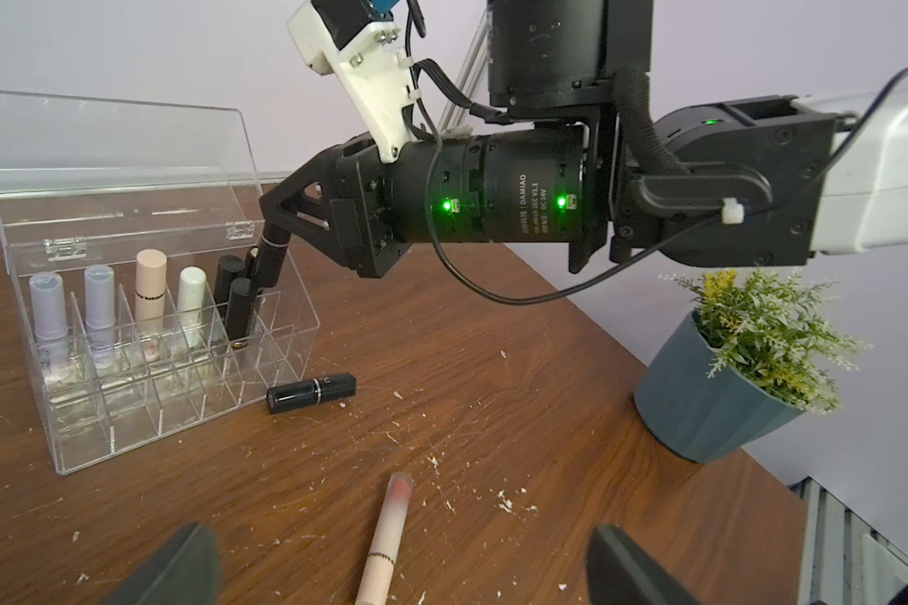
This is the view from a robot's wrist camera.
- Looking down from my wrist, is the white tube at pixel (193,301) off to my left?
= yes
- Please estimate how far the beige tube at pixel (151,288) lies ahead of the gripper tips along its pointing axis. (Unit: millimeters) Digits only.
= 222
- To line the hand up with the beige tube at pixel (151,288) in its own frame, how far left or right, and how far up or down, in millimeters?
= left by 175; down by 64
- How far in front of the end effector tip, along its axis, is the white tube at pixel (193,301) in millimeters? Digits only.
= 247
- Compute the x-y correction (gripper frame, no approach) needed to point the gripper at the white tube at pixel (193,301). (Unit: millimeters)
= left by 159; down by 88
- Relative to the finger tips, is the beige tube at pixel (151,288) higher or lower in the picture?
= higher
